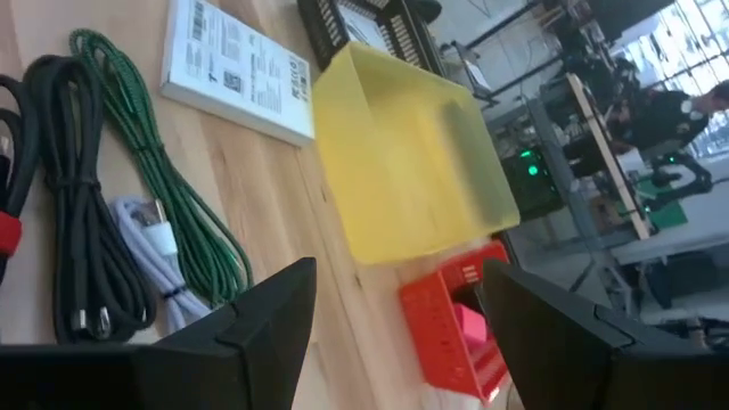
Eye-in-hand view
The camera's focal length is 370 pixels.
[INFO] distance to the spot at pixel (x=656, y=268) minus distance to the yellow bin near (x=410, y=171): 375.2 cm
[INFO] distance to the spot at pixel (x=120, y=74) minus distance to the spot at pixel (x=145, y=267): 2.8 cm
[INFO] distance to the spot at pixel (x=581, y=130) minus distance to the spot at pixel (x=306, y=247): 234.0 cm
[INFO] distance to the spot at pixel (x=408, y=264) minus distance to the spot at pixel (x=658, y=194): -216.6 cm
